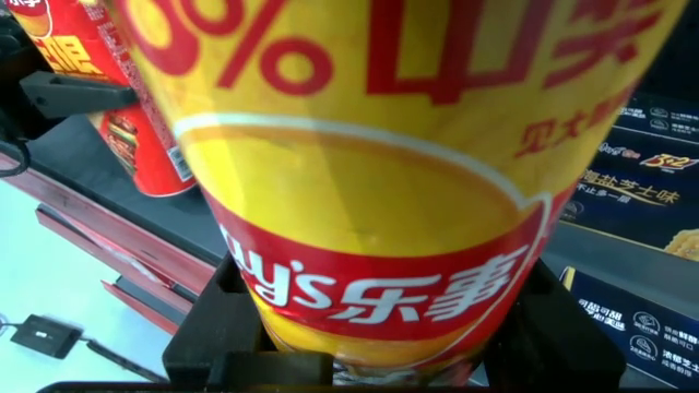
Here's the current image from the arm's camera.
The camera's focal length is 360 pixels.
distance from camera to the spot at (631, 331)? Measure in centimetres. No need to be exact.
approximately 14 centimetres
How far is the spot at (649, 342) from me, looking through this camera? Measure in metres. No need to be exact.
approximately 0.14 metres
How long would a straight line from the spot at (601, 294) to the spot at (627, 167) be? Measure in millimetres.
approximately 123 millimetres
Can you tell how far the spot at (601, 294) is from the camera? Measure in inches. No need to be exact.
approximately 6 inches
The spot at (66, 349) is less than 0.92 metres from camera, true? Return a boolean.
false
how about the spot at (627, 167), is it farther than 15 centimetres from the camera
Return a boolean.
true
